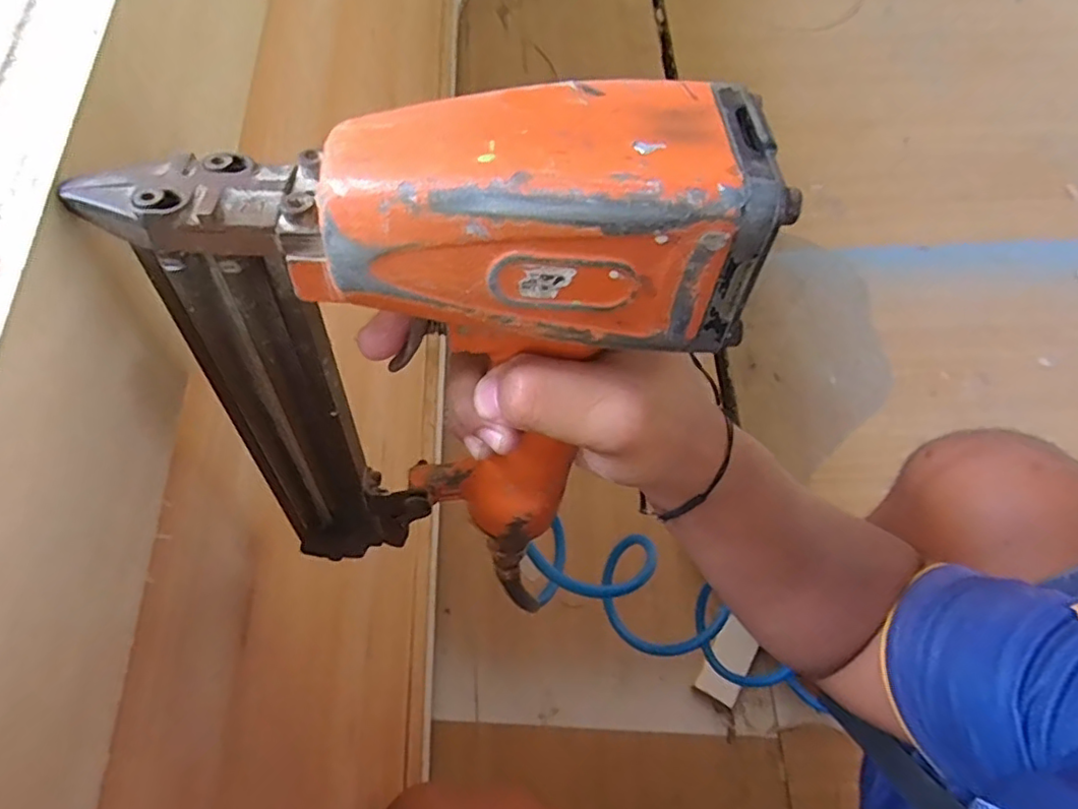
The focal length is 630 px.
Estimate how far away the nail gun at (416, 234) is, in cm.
24.0
